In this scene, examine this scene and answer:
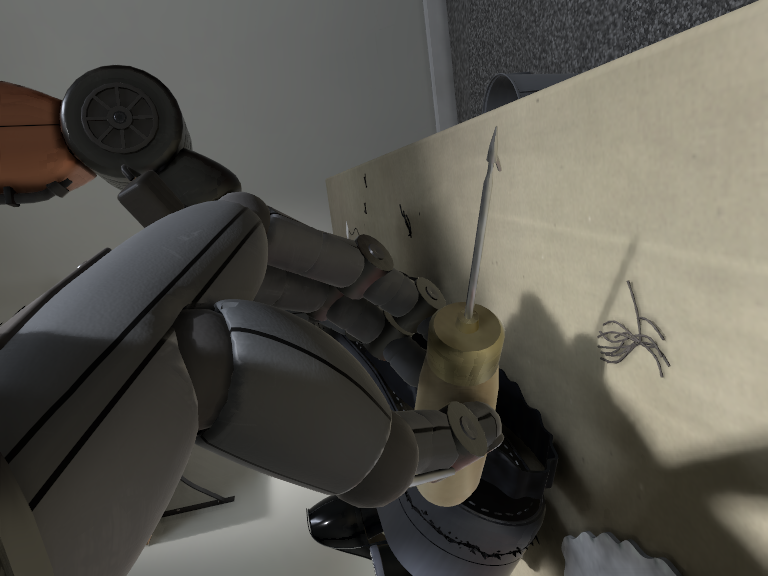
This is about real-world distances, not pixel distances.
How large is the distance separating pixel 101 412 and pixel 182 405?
1.1cm

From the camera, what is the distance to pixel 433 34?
2315 mm

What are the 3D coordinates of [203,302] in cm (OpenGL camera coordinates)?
(-2.9, -0.2, -8.6)

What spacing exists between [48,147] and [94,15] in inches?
86.79

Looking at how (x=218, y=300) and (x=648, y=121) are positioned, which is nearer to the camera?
(x=218, y=300)

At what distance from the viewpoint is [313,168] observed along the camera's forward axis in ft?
7.60

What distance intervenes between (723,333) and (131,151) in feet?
1.01

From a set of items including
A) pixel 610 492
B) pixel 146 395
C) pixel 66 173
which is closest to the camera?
pixel 146 395

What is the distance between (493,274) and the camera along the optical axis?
11.20 inches

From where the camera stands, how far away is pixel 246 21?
2173 mm

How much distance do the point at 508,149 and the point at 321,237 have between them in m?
0.14

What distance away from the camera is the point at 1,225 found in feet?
6.93

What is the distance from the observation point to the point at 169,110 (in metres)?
0.32

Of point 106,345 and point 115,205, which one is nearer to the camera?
point 106,345

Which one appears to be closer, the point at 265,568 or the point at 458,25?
the point at 265,568

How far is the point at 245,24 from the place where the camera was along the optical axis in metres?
2.17

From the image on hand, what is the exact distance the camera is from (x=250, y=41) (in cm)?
218.7

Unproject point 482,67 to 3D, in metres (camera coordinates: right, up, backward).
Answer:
(0.377, 0.844, -2.047)

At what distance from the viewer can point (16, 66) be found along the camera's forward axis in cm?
203.8

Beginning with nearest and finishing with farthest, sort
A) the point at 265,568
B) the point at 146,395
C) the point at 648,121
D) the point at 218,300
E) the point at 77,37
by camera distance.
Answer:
the point at 146,395, the point at 218,300, the point at 648,121, the point at 265,568, the point at 77,37

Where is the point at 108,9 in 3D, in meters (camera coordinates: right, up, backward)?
(-1.066, 1.077, -2.069)

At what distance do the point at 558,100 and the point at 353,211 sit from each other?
1.883 ft

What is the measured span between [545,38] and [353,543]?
58.79 inches
